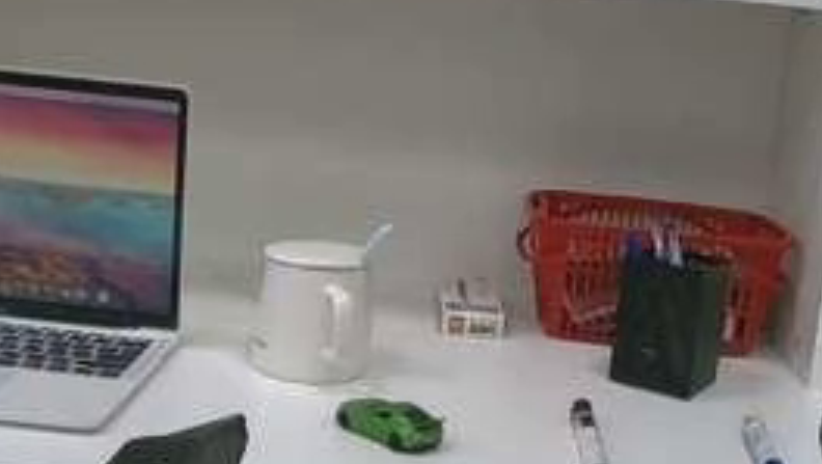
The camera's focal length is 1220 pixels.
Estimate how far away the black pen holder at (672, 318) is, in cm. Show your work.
Physical size: about 9.1 cm
Edge pixels: (617, 313), (723, 324)
Size in pixels = sqrt((723 - 617)^2 + (324 - 313)^2) = 107 px
Depth = focal length * physical size / size in pixels = 1220 * 9.1 / 107 = 103.8 cm
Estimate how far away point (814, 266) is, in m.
1.086
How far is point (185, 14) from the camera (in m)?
1.256
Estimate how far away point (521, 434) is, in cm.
88.4
